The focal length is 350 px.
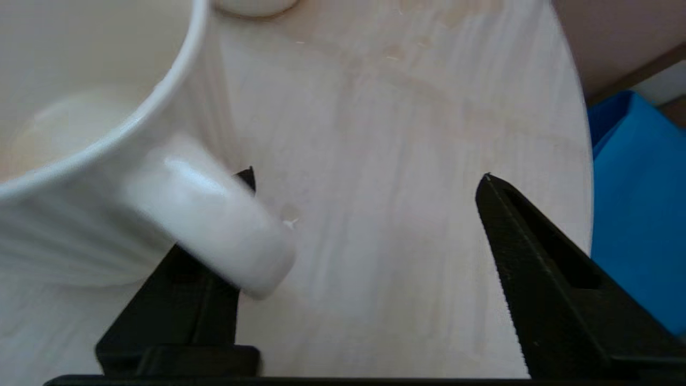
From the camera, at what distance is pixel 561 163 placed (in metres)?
0.185

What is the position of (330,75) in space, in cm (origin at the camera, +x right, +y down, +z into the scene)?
(-0.7, -6.1, 17.8)

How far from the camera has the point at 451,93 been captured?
0.189 metres

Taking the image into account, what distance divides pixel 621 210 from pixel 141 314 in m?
0.483

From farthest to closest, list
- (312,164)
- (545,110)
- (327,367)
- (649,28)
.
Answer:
(649,28) → (545,110) → (312,164) → (327,367)

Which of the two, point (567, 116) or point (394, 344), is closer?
point (394, 344)

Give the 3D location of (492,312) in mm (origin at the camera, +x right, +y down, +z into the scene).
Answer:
(66, 52, 151)

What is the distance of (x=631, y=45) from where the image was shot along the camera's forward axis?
41.3cm

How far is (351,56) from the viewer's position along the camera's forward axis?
18.5 centimetres

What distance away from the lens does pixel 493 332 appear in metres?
0.148

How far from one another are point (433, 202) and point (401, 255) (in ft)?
0.101

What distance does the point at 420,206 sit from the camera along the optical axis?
0.534ft

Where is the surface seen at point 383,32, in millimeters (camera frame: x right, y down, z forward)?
(22, -92, 195)

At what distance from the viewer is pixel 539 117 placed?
19.4 centimetres

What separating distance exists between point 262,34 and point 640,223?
461 mm

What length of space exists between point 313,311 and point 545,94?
179 mm

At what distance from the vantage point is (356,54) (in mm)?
186

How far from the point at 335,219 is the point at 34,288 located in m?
0.114

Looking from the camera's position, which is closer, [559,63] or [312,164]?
[312,164]

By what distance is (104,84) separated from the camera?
0.495 feet

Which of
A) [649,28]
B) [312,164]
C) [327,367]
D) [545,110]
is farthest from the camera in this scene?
[649,28]

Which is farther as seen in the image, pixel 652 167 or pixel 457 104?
pixel 652 167

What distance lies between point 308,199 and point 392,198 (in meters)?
0.039
